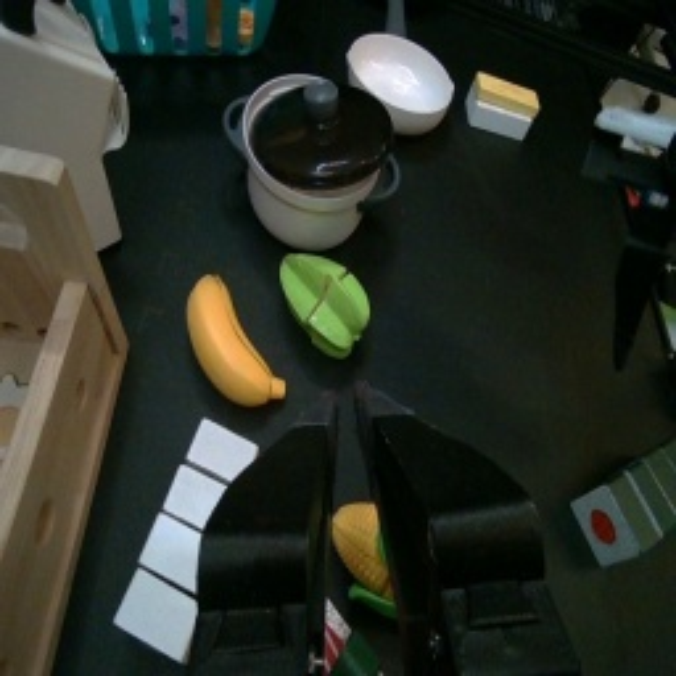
Q1. Hey, which is nearer the camera, the black pot at x=312, y=146 or the white bowl at x=400, y=75?
A1. black pot

Q2. Let me know the depth of the green leaf toy at x=328, y=297. In centimetres, please. Number only.
A2. 34.4

Q3. Is the spot at x=463, y=151 at a shallower depth than the spot at x=524, y=389? Reply YES or NO.
A3. NO.

Q4. What's the 3D distance the black pot at x=312, y=146 to the white bowl at x=400, y=75? In centimetres, please. Number only.
A4. 27.5

Q5. How far off is the spot at x=466, y=212 from whoever took this picture? In centimetres, please. Number only.
A5. 47.7

